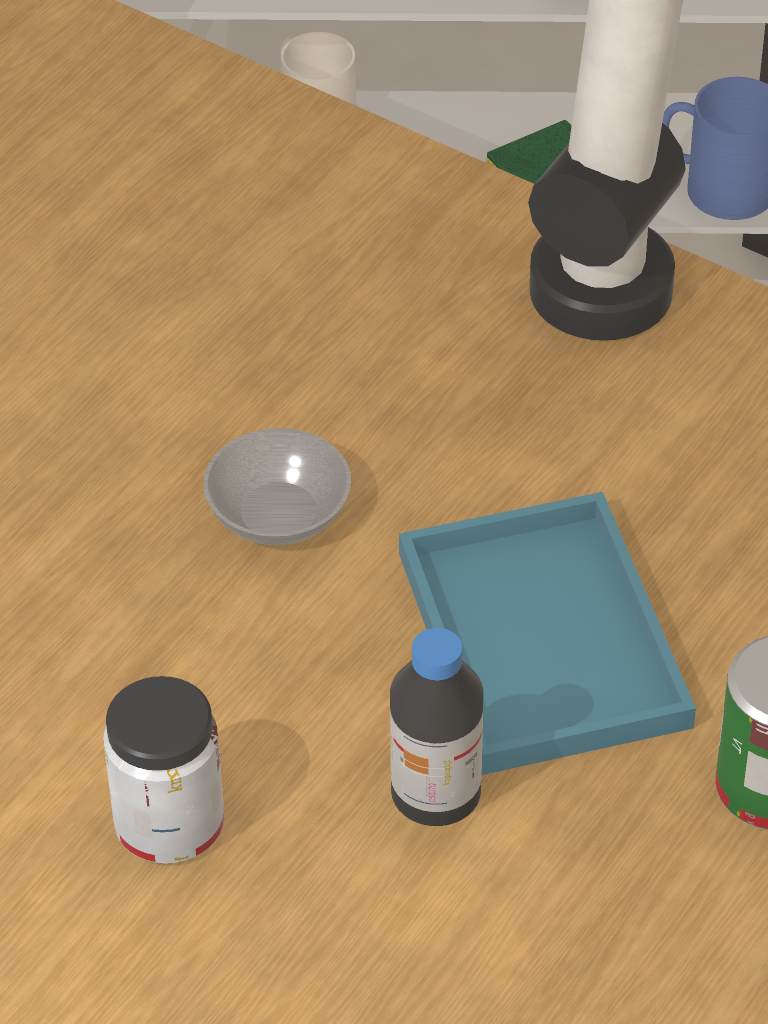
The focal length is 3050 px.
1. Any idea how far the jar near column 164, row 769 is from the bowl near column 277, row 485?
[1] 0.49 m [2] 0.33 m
[2]
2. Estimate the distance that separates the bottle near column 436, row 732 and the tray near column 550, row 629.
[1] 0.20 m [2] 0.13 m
[1]
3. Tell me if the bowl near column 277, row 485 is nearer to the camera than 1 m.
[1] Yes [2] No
[2]
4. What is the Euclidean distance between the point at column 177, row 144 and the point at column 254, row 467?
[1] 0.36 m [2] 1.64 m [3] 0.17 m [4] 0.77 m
[1]
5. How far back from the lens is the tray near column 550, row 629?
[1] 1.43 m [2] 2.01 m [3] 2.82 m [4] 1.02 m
[2]
